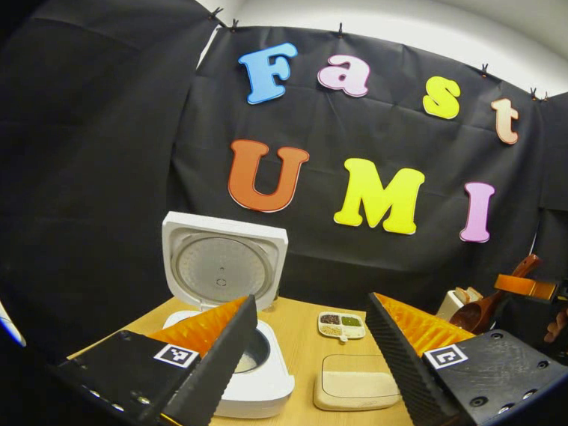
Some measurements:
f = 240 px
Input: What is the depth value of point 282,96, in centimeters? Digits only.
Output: 84.8
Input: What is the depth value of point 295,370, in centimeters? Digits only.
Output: 45.0
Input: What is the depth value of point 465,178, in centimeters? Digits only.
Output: 75.4
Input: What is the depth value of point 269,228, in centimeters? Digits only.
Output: 42.3
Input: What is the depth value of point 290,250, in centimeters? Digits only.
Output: 89.3
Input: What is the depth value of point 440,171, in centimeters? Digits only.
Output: 77.4
